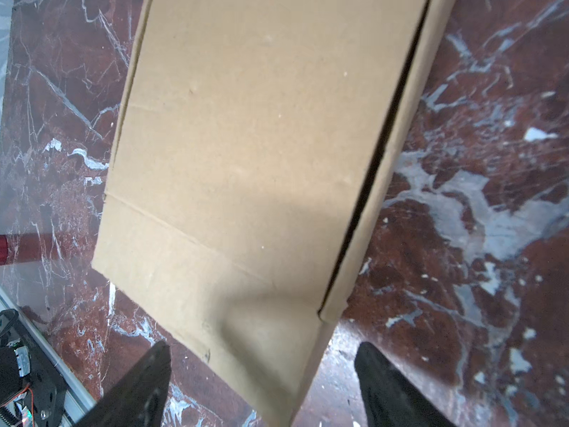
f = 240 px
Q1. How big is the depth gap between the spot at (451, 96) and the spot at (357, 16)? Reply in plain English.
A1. Roughly 1.3 inches farther from the camera.

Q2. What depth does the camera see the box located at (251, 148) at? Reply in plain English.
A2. About 4.1 inches.

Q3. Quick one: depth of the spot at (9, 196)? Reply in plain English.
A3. I'd say 13.5 inches.

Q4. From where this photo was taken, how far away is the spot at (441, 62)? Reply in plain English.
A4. 4.8 inches, roughly.

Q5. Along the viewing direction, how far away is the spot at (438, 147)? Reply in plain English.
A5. It's roughly 4.8 inches from the lens.

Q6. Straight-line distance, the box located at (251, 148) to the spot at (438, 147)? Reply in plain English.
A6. Roughly 3.5 inches in a straight line.

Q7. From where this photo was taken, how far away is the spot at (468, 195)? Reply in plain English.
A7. About 4.6 inches.

